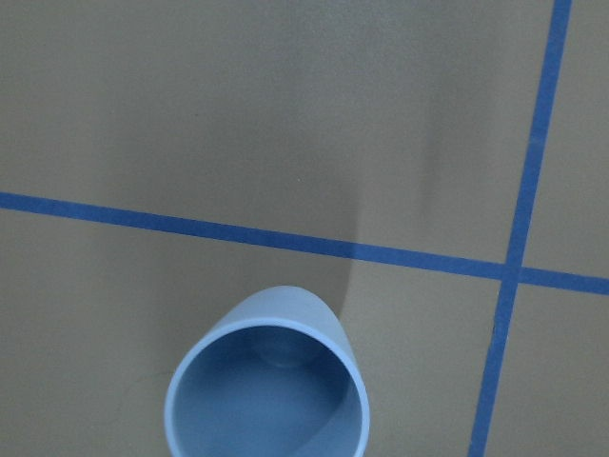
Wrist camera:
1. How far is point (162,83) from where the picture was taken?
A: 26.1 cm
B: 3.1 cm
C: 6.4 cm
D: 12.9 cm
A
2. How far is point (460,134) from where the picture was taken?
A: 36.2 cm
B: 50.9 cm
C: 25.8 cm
C
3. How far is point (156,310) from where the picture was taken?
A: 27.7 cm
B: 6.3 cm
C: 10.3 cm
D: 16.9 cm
A
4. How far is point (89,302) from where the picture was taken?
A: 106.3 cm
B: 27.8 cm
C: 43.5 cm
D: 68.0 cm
B
